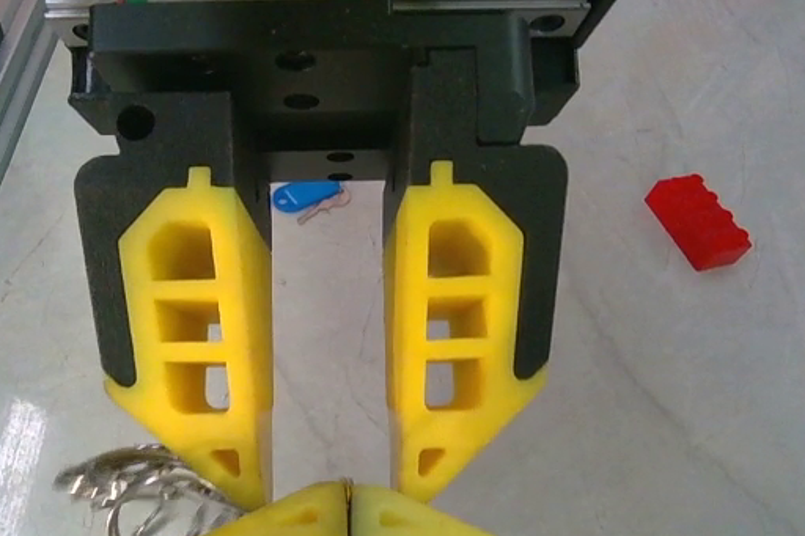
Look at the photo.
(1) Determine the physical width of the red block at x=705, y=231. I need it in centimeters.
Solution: Close to 3.6 cm.
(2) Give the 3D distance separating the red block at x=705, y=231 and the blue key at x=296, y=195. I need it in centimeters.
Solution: Somewhere around 26.0 cm.
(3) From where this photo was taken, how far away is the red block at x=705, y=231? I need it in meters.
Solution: Depth: 0.388 m.
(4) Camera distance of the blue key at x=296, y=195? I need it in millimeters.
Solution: About 391 mm from the camera.
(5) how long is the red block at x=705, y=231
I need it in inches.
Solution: I'd say 2.7 in.
